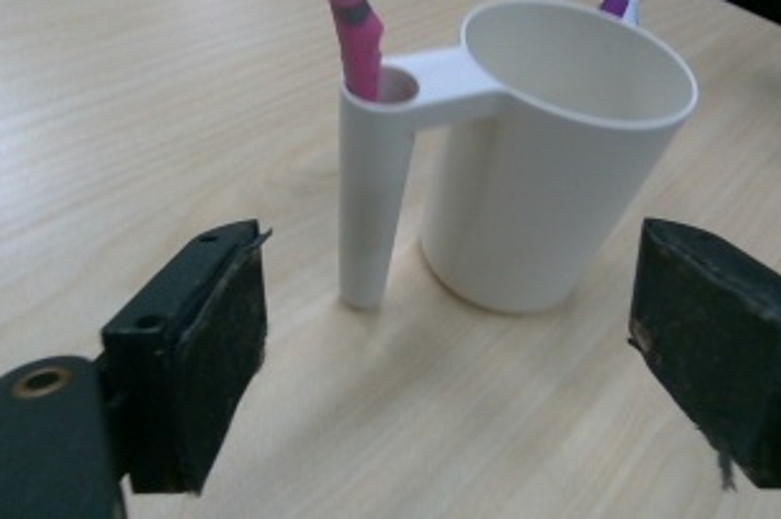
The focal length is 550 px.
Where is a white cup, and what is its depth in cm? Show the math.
Position in the image: (543, 148)
Opposite edges: (339, 155), (662, 155)
Apparent span = 662 - 339 = 323 px
Real span ~ 9.8 cm
Distance = focal length * real span / apparent span = 550 * 9.8 / 323 = 16.7 cm
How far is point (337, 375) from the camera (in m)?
0.193
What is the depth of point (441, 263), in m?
0.221
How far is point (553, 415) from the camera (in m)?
0.195
